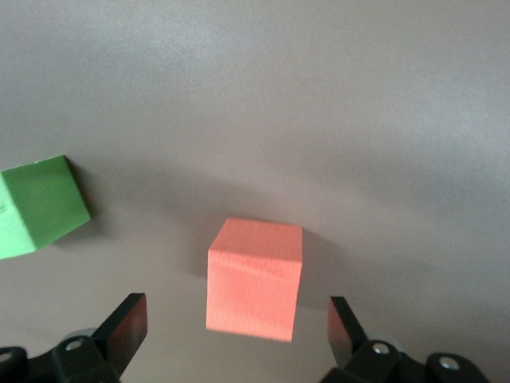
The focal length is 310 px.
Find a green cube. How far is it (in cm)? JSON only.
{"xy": [39, 206], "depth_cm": 22.2}
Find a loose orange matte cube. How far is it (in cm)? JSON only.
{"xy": [255, 280], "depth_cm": 19.5}
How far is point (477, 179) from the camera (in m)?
0.218
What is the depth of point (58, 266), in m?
0.285
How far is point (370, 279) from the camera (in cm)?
25.0
